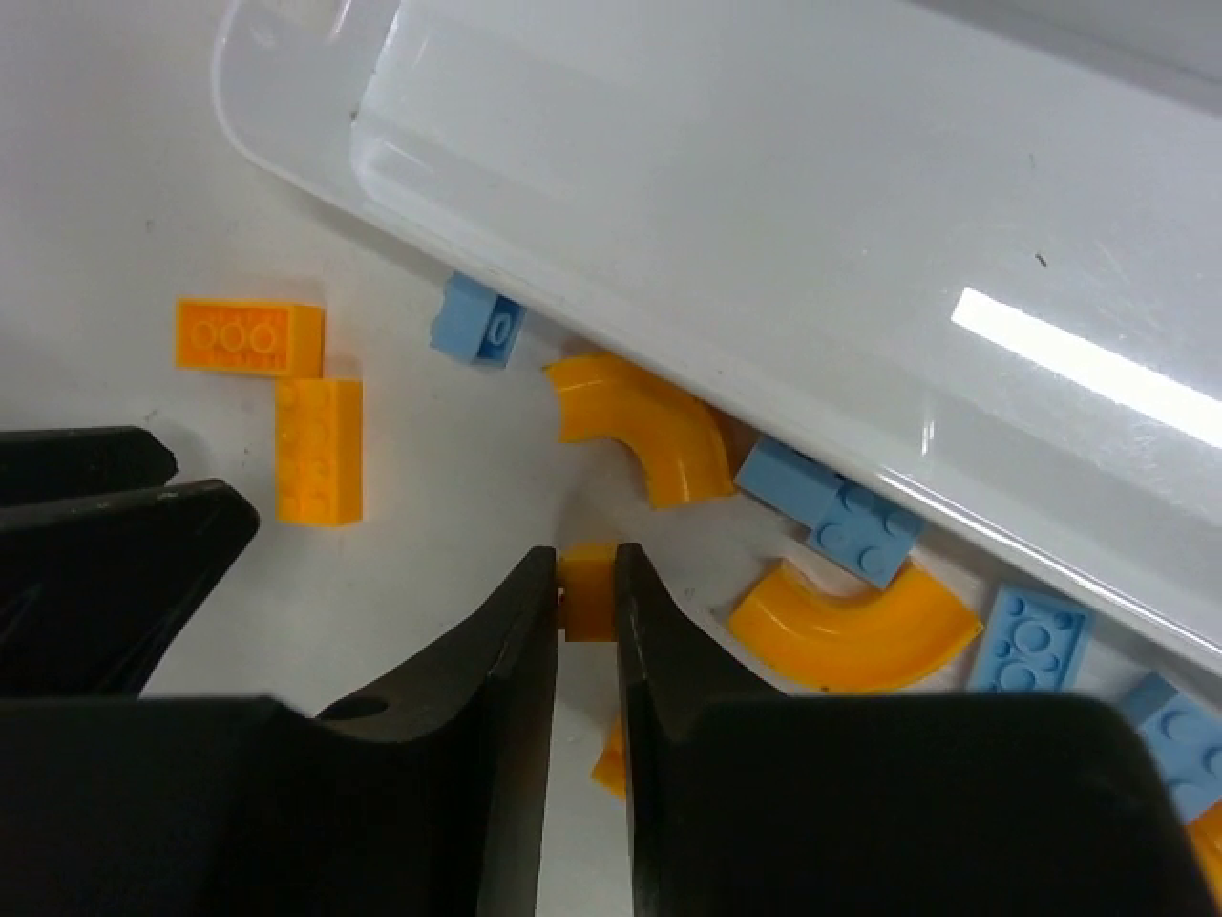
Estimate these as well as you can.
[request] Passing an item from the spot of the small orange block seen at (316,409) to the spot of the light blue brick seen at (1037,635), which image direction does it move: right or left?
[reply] Right
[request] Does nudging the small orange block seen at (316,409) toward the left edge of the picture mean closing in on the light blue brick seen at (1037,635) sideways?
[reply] No
